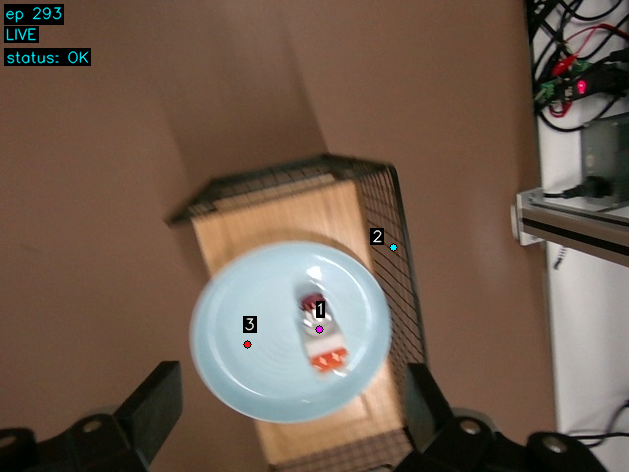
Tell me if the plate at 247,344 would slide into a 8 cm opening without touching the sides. no
